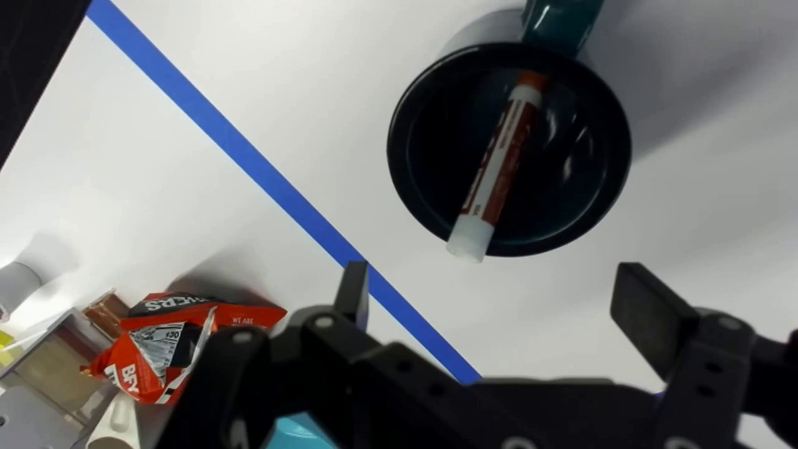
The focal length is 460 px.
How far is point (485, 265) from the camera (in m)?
0.356
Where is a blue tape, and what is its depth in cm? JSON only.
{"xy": [283, 194], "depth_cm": 36.0}
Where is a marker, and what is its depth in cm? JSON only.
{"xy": [499, 162], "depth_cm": 21.5}
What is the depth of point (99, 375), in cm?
42.9
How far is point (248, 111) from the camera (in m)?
0.324
